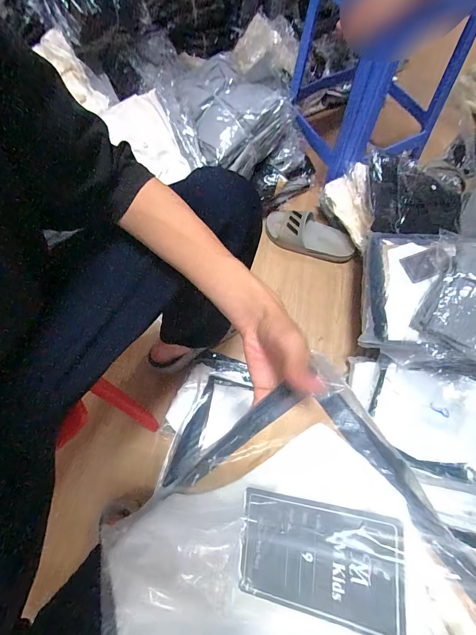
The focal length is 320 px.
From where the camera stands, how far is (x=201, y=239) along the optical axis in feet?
1.07

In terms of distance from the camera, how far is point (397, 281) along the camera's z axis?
2.339 ft

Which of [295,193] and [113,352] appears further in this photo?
[295,193]

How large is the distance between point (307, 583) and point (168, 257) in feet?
0.98

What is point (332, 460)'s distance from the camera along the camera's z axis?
0.21 meters

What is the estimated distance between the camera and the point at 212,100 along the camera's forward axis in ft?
2.62

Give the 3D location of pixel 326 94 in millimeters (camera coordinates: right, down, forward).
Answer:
(331, -831, 1188)

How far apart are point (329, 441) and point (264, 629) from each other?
12.0 cm

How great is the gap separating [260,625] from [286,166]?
38.04 inches

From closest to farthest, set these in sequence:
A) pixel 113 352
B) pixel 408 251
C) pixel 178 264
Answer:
pixel 178 264 < pixel 113 352 < pixel 408 251

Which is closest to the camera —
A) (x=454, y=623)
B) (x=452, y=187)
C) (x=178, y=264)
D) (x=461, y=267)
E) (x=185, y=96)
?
(x=454, y=623)

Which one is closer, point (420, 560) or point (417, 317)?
point (420, 560)

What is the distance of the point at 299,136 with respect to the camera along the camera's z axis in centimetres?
95.6

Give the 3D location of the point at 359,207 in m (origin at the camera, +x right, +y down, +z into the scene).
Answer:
(0.338, -0.305, 0.888)

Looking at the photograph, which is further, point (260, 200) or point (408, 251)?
point (260, 200)

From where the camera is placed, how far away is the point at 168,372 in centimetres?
78.6

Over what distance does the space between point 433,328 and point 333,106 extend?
1.05 metres

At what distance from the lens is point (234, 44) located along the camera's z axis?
1233 mm

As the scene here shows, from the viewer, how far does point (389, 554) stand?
18.2 centimetres

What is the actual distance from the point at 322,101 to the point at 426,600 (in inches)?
56.69

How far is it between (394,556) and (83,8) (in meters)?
1.19

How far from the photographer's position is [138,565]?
24.7cm

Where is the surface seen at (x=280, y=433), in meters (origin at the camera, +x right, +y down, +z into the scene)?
(0.031, 0.084, 0.231)
